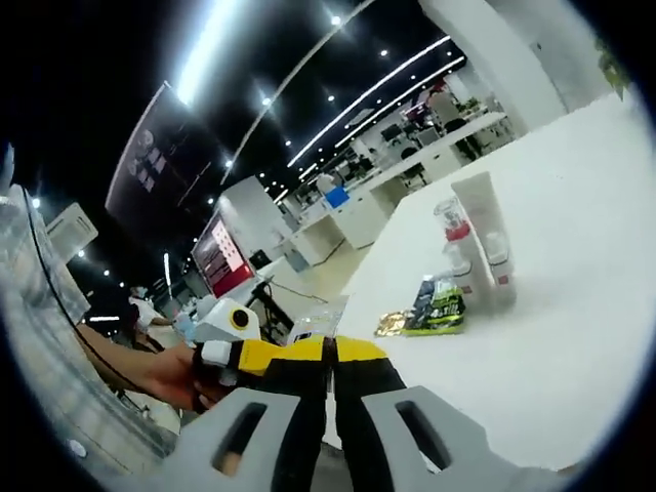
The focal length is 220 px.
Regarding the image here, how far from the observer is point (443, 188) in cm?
85.8

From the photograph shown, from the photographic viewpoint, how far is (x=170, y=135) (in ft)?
1.443

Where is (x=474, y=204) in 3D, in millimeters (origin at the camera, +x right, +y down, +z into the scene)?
(187, -50, 234)

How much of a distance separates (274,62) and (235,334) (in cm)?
313.9

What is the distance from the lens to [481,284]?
253mm

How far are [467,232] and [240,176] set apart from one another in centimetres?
554.5

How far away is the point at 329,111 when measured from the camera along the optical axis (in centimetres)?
447.7

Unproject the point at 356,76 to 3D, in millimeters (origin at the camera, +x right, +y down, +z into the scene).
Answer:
(539, -3456, 3507)

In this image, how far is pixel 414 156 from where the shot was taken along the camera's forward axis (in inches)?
112.48

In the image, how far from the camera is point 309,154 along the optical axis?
216.01 inches

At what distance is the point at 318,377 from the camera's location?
73mm

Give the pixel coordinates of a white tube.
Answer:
[479, 210]

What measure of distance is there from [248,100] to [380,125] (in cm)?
394.4

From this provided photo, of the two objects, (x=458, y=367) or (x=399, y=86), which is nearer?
(x=458, y=367)

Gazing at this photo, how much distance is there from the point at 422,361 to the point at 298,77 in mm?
3952

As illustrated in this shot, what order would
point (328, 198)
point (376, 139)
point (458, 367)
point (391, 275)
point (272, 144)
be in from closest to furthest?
1. point (458, 367)
2. point (391, 275)
3. point (328, 198)
4. point (272, 144)
5. point (376, 139)

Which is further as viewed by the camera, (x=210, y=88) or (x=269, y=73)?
(x=269, y=73)

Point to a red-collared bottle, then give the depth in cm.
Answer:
(451, 229), 26.8 cm

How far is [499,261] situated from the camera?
21.0 centimetres
